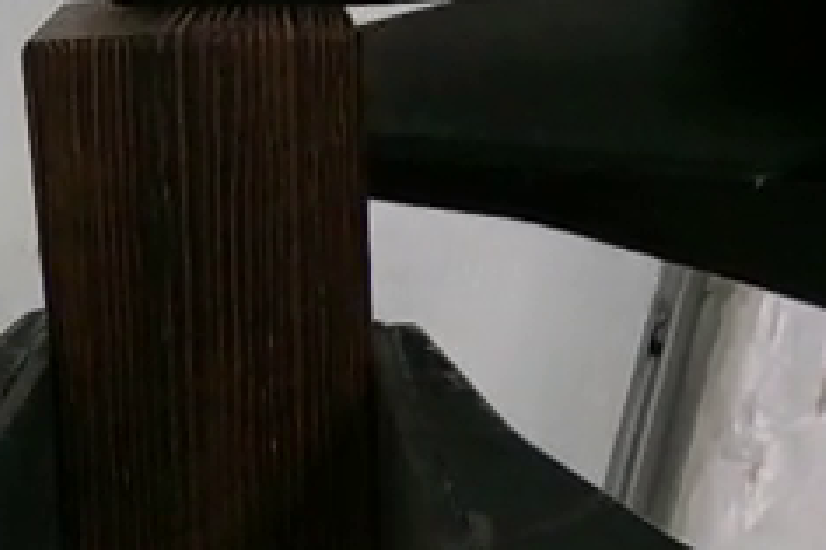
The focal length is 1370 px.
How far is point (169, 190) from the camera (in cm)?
12.4
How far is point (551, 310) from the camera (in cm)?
43.9
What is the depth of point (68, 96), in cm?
12.2
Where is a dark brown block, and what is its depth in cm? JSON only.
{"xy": [197, 134], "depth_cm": 12.3}
